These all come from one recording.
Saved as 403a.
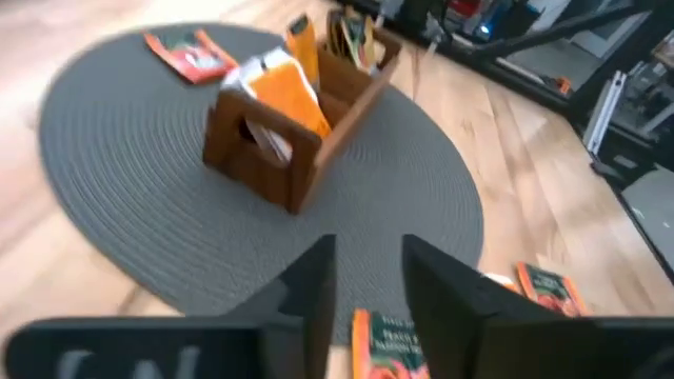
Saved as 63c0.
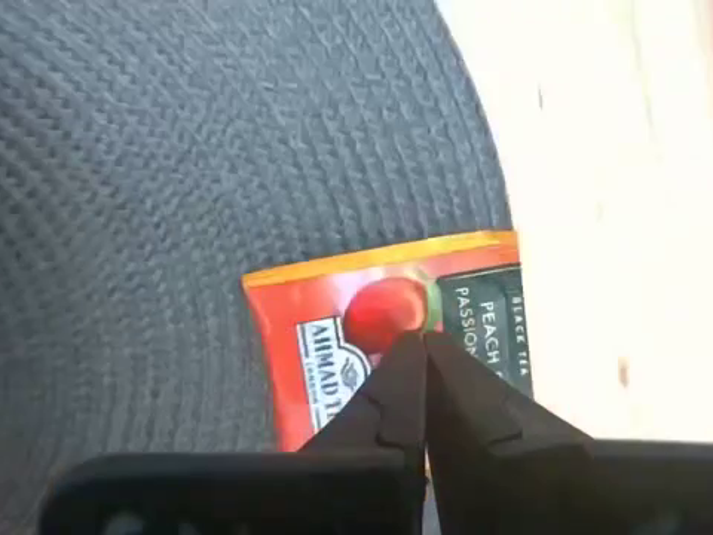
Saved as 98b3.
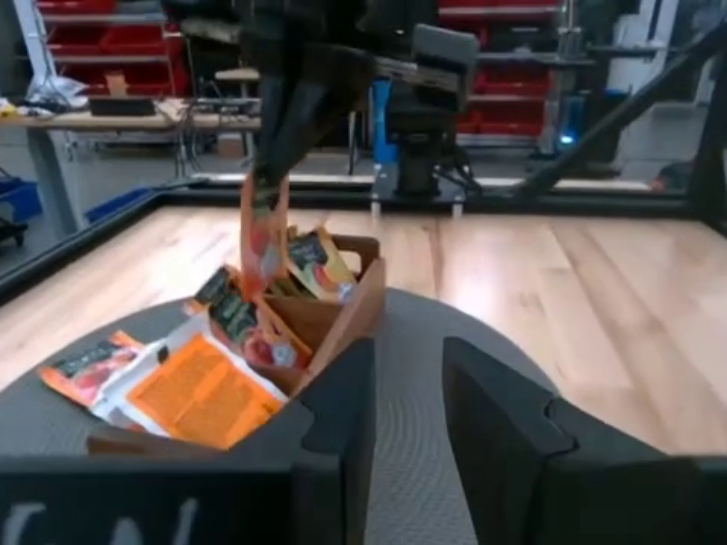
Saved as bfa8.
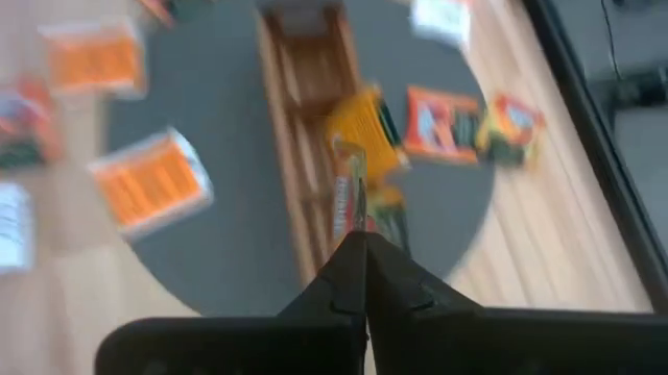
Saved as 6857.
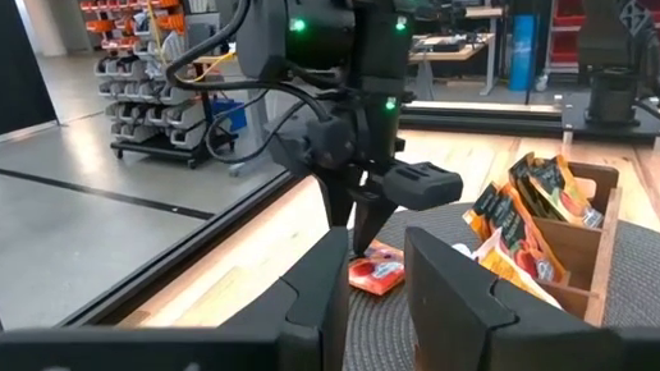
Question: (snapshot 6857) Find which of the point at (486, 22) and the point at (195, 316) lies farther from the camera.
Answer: the point at (486, 22)

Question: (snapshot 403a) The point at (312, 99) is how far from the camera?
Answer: The camera is 25.7 cm from the point at (312, 99).

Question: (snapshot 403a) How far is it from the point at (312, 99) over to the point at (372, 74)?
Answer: About 12.0 cm.

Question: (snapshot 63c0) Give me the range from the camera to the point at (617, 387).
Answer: About 14.7 cm.

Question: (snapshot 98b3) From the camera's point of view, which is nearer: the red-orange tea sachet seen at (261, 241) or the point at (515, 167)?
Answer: The red-orange tea sachet seen at (261, 241) is closer.

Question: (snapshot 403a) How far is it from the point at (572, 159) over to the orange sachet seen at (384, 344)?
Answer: That's roughly 49.2 cm.

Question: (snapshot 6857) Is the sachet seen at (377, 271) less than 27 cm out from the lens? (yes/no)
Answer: No.

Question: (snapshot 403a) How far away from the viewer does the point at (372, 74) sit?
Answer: The point at (372, 74) sits about 35.1 cm away.

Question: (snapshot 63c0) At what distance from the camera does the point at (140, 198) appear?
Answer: The point at (140, 198) sits about 12.3 cm away.

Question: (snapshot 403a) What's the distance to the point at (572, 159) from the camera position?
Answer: About 52.6 cm.

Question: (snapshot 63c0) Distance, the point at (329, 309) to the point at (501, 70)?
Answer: They're about 8.3 cm apart.

